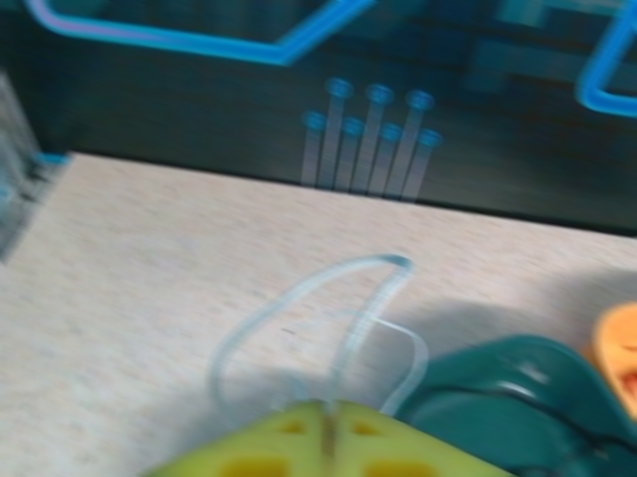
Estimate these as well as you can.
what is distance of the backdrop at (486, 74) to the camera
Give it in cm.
41.9
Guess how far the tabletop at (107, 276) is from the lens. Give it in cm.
44.5
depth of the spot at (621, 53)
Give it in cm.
39.3
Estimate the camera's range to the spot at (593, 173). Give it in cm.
48.5
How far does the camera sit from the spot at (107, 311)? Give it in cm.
42.3
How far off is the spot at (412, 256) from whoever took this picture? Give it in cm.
49.1
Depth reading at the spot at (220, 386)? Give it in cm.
39.1
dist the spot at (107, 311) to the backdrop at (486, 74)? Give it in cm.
38.3
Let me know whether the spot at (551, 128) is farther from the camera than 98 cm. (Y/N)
N
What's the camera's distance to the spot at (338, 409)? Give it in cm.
8.5
